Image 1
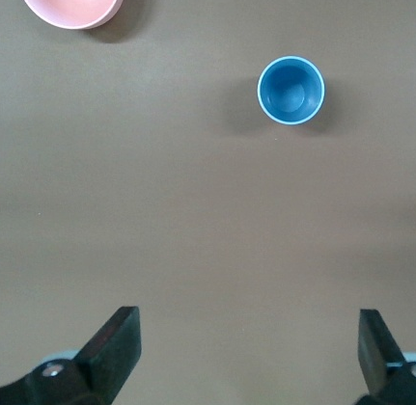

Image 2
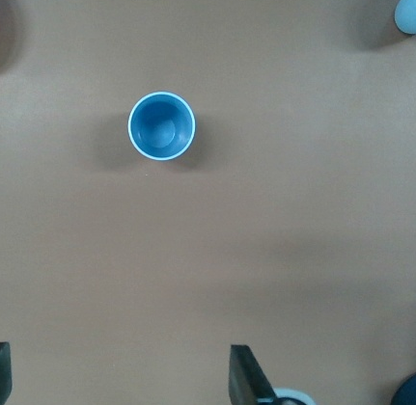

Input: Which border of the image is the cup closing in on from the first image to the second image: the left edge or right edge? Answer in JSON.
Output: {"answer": "left edge"}
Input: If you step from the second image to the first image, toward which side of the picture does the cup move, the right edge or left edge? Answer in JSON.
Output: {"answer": "right edge"}
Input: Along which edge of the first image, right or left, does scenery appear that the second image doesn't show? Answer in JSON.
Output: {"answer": "left"}
